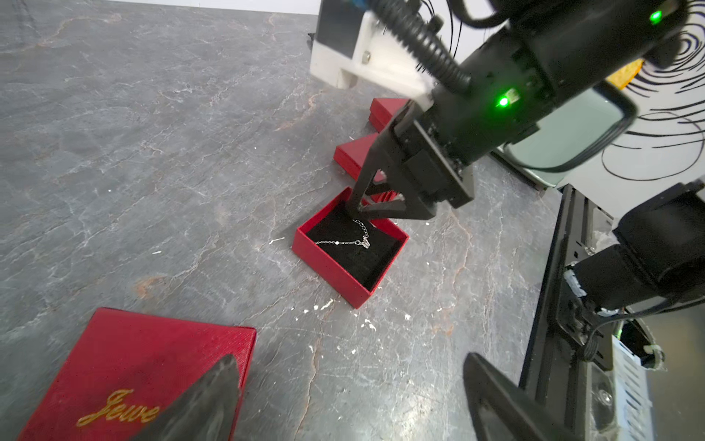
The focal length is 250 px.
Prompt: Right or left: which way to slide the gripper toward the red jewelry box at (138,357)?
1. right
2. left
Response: 2

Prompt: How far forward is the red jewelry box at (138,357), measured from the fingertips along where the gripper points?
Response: 23 mm

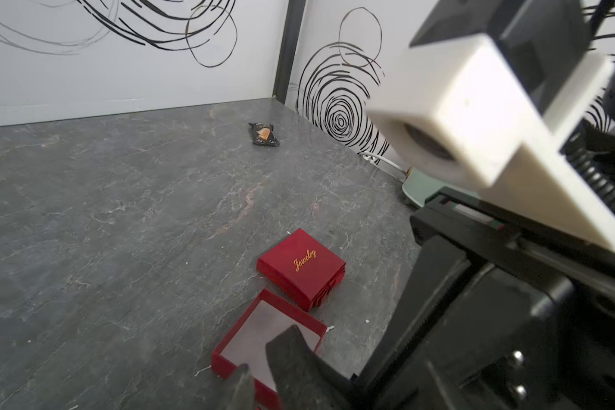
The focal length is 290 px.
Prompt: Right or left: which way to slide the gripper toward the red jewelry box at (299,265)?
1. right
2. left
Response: 2

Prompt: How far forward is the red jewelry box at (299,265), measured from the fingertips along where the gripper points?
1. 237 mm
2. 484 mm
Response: 1

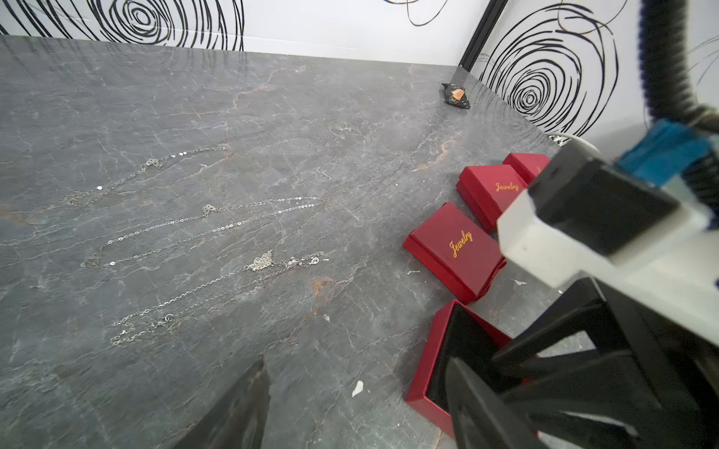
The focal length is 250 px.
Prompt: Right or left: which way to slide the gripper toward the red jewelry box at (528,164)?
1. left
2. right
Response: 2

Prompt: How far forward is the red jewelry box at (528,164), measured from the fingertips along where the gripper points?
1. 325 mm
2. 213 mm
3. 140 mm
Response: 1

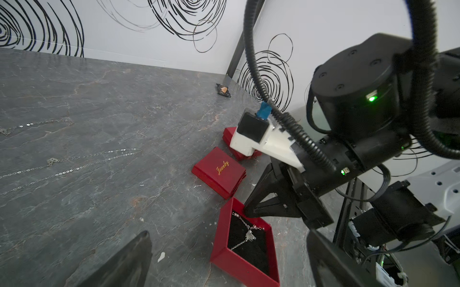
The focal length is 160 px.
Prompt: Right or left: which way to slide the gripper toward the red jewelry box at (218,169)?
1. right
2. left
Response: 2

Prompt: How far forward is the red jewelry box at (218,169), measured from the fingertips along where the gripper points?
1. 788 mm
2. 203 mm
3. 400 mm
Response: 2

